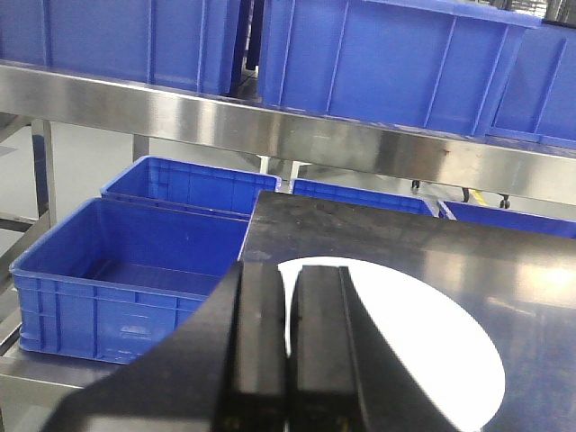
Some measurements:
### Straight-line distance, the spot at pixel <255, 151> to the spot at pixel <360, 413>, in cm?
51.3 cm

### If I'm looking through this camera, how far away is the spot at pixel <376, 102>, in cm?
56.0 cm

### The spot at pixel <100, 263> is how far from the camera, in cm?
109.8 cm

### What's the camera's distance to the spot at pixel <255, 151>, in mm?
571 mm

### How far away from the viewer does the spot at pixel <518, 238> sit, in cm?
55.9 cm

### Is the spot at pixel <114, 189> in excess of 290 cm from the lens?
No

